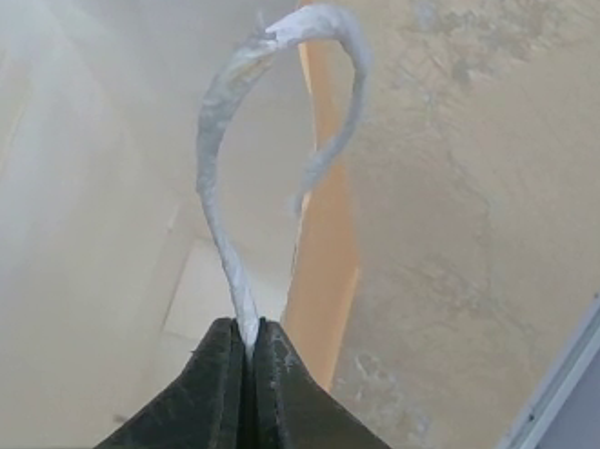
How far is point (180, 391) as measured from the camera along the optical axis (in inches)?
3.94

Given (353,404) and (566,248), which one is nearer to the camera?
(353,404)

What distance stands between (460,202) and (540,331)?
0.366ft

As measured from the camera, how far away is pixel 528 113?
1.766ft

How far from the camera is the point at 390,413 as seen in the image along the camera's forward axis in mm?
494

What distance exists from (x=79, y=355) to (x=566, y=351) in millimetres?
391

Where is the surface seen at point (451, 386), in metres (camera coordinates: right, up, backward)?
(0.106, -0.114, -0.507)

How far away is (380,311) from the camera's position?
1.631 ft

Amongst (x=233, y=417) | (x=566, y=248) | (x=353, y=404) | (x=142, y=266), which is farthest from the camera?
(x=566, y=248)

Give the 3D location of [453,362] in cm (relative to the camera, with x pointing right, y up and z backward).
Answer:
(10.8, -9.8, -50.8)

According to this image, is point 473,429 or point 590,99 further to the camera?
point 590,99

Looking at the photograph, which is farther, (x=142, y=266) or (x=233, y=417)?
(x=142, y=266)

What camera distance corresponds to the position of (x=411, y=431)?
497mm

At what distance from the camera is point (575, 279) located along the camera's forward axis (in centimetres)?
53.8

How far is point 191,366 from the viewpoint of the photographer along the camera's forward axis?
0.113 metres

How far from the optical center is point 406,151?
51.1 cm

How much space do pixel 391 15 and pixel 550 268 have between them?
0.216 meters

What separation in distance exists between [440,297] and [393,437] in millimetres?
103

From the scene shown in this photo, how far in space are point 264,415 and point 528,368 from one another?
18.45 inches

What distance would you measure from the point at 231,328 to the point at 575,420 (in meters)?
0.480

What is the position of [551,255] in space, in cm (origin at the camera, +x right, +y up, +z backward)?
(18.4, -2.3, -53.4)

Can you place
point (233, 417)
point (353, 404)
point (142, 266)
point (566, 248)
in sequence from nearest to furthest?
point (233, 417) → point (142, 266) → point (353, 404) → point (566, 248)

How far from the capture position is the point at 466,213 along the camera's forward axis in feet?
1.704
